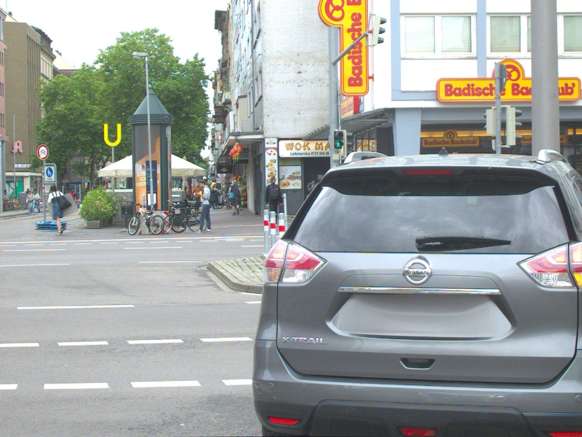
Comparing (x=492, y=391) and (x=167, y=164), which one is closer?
(x=492, y=391)

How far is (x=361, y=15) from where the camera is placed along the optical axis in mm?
40651

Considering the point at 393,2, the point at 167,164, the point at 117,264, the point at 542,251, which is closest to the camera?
the point at 542,251

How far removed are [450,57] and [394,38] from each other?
1833 millimetres

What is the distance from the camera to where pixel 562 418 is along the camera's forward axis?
5.28m

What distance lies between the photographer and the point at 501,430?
5.24m

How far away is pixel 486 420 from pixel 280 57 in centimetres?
4800

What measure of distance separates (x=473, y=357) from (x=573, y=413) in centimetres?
47

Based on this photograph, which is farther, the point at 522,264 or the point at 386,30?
the point at 386,30

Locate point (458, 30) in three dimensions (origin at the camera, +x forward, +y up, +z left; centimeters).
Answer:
(3884, 581, -521)

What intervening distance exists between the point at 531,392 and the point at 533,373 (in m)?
0.08

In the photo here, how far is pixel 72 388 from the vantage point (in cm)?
952

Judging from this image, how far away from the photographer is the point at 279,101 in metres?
52.7

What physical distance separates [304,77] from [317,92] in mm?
830

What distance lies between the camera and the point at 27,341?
40.9 feet

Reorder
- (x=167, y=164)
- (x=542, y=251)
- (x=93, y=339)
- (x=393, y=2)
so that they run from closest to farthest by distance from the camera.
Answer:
(x=542, y=251)
(x=93, y=339)
(x=393, y=2)
(x=167, y=164)

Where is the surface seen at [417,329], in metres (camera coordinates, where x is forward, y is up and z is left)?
(5.42, -0.48, -0.55)

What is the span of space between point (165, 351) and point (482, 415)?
6714mm

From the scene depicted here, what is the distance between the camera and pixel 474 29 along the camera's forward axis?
38884 mm

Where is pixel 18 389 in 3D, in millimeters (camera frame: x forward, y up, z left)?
(9435, -1291, 2069)

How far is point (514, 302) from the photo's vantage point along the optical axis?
17.3 feet

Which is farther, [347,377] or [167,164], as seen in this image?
[167,164]

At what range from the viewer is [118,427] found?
8.01 meters
